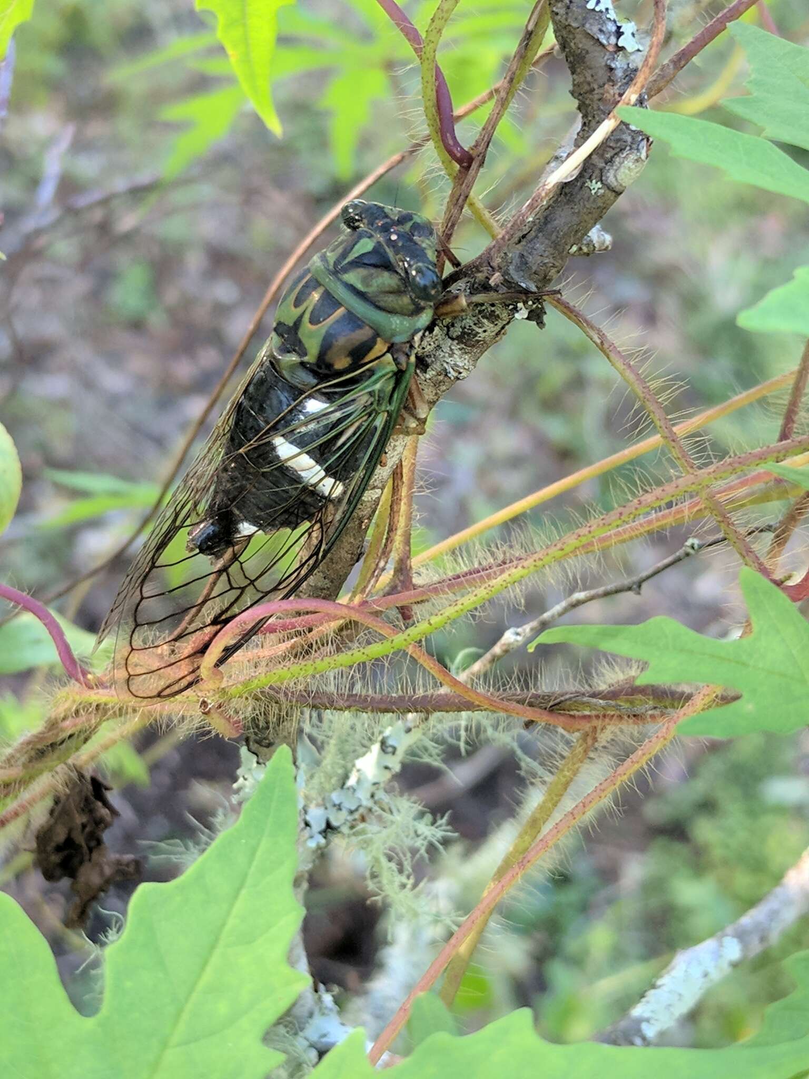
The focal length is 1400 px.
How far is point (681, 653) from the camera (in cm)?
10.2
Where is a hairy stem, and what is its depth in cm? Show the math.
Pixel: (520, 852)
Edges: (440, 995), (593, 727)
Apparent size = sqrt((593 - 440)^2 + (995 - 727)^2) = 309 px
True size: about 2.9 cm
Distance from the camera = focal length * true size / apparent size = 1400 * 2.9 / 309 = 13.1 cm
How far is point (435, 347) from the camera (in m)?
0.133
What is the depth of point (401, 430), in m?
0.135
